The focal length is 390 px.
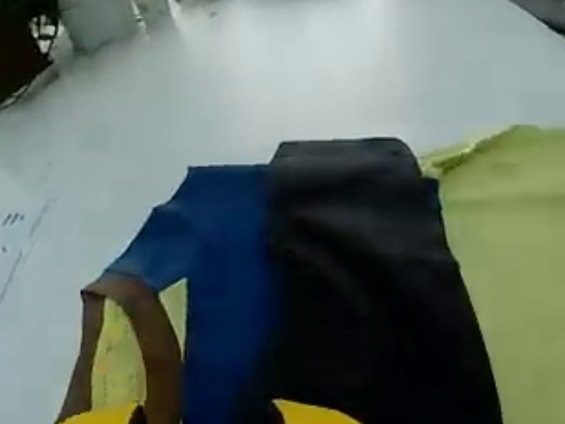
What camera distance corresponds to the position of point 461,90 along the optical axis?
0.286m

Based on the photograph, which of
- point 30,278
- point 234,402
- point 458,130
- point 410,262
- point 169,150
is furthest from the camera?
point 169,150

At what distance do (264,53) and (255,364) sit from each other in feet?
1.106

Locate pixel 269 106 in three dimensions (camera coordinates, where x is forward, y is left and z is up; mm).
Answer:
(310, 9, 87)

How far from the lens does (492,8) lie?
42.8 cm

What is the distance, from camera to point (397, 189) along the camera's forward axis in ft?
0.664

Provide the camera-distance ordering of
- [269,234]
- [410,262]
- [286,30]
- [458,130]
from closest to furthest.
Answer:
[410,262], [269,234], [458,130], [286,30]

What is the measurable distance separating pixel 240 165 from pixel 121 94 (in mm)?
245

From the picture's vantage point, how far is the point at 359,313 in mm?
160

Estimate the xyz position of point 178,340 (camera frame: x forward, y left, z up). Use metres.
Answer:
(0.167, 0.048, -0.060)

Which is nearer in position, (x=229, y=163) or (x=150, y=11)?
(x=229, y=163)

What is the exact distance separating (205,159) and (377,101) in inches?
5.61

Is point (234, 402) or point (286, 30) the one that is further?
point (286, 30)

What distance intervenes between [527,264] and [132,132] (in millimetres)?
322

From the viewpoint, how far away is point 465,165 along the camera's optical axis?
22.1 centimetres

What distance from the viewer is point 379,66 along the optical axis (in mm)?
331

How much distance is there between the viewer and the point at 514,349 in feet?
0.463

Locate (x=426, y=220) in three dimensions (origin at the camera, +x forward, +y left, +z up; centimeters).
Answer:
(18.8, -7.5, -0.3)

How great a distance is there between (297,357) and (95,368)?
3.92 inches

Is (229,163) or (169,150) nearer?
(229,163)

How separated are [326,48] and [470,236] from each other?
10.59 inches

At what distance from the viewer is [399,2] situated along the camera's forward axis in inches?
18.19

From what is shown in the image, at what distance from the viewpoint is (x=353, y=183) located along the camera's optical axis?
0.689 ft
